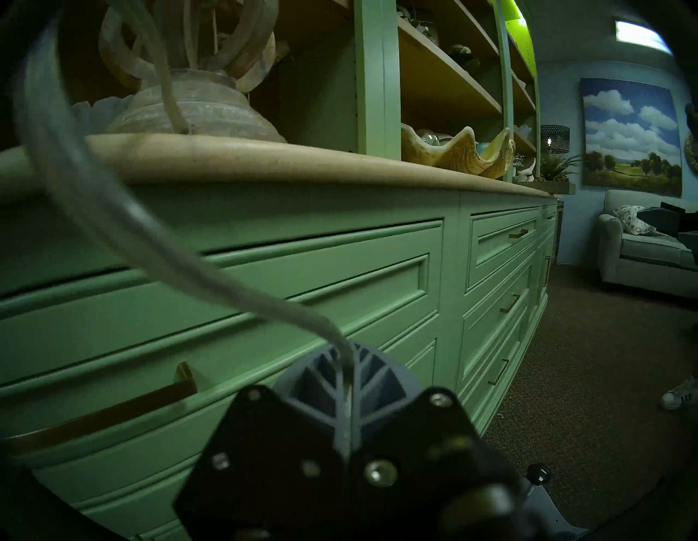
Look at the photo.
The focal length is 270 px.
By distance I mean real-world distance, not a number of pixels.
[request] Give an estimate of the distance between the spot at pixel [186, 176] and the spot at pixel [419, 176].
[reply] 200 millimeters.
[request] Give an estimate of the distance between the spot at pixel [544, 107] and the spot at pixel [248, 230].
[reply] 3804 millimeters.
[request] Give an estimate of the distance between the spot at pixel [181, 194] and the spot at pixel [562, 478].
[reply] 1068 millimeters.
[request] What's the z-distance of the spot at pixel [544, 107] from the camera?
[reply] 2558 millimeters.
[request] what depth is the spot at pixel [186, 176] at
[reply] 112 millimeters.
[request] Camera distance of the spot at pixel [419, 176]?
[reply] 245 millimeters.
[request] Need to know if the spot at pixel [181, 194] is further from the camera than the spot at pixel [562, 478].
[reply] No.
